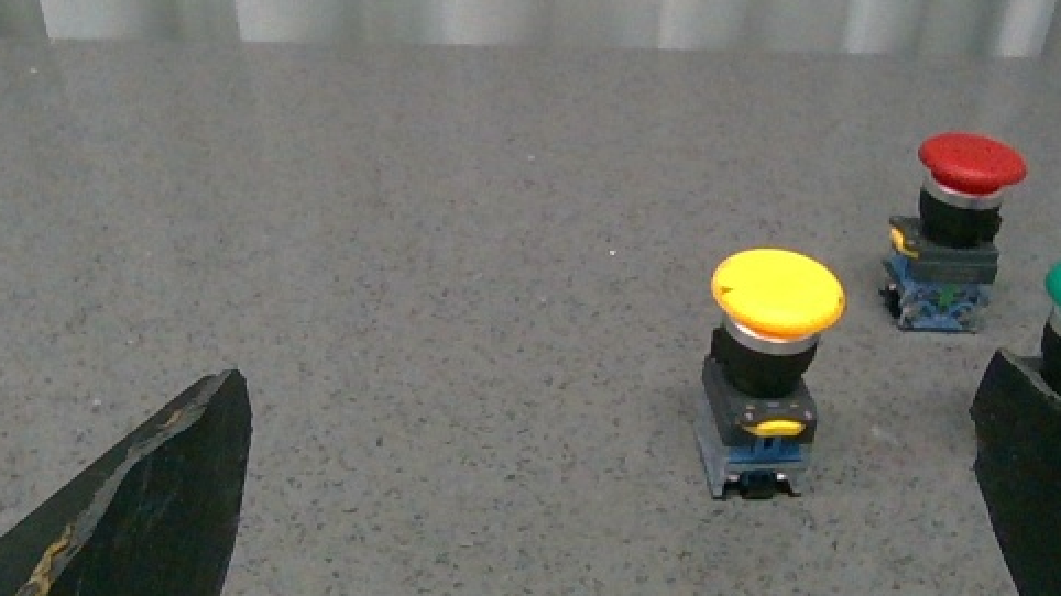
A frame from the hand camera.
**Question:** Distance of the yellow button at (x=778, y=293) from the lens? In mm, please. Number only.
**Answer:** 259

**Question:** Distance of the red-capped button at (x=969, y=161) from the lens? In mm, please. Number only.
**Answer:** 326

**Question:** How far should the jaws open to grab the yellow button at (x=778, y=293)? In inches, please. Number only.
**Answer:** 1.5

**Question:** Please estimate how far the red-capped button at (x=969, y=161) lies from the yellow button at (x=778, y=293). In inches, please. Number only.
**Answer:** 4.8

